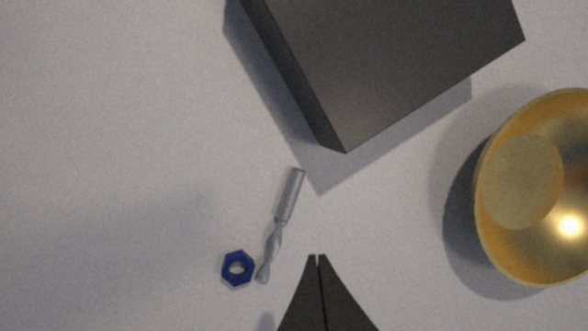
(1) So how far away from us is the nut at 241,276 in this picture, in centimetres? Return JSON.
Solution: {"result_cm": 23.4}
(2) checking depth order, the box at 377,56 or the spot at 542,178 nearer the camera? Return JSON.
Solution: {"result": "box at 377,56"}
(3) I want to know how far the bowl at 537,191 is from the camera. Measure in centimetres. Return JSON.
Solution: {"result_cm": 27.8}
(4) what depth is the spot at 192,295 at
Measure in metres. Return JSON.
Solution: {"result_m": 0.234}
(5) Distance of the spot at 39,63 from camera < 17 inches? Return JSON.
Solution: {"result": true}
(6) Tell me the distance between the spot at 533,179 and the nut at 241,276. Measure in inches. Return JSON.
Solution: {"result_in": 9.1}
